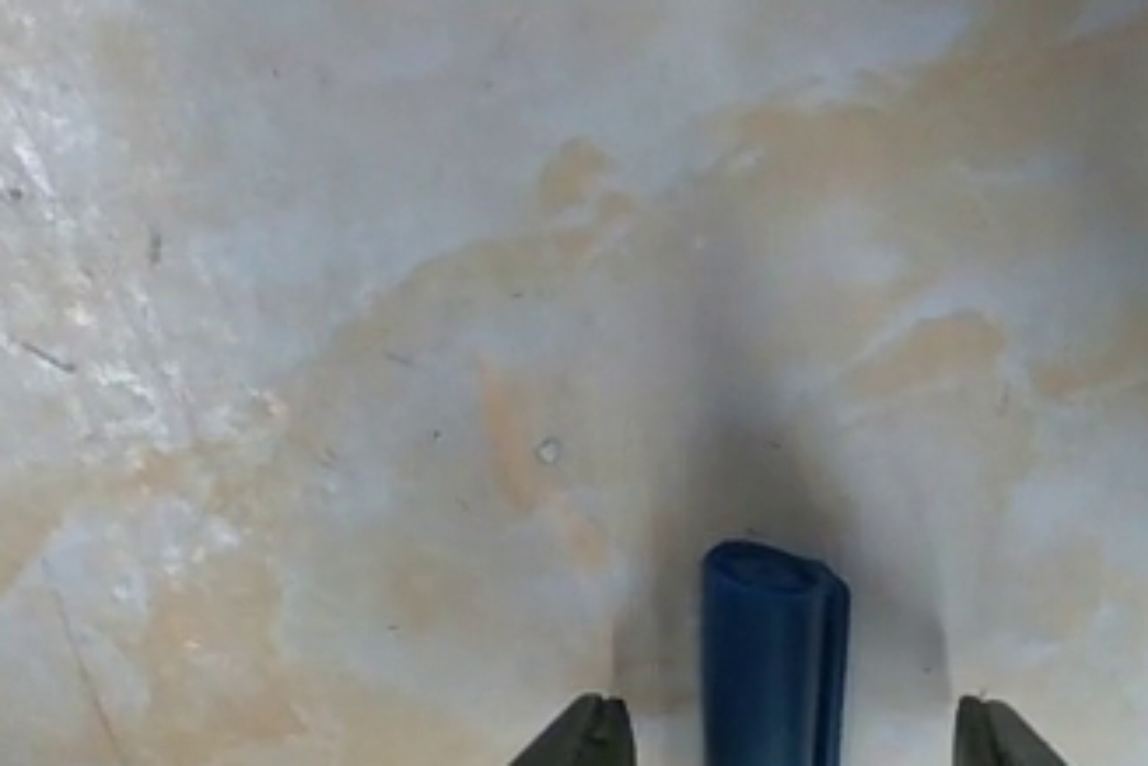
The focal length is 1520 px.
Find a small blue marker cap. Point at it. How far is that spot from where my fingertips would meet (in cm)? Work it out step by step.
Where the fingertips would meet: pixel (791, 738), depth ~ 14.9 cm
Small blue marker cap: pixel (771, 592), depth ~ 14.3 cm
Ahead = object depth - fingertip depth = 14.3 - 14.9 = -0.6 cm
Right of the fingertips ~ -0.2 cm
Down from the fingertips ~ -1.4 cm
Distance = sqrt(ahead**2 + right**2 + down**2) = sqrt((-0.6)**2 + (-0.2)**2 + (-1.4)**2) = 1.5 cm
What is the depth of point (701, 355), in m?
0.138
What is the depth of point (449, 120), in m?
0.127
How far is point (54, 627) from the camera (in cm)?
14.9
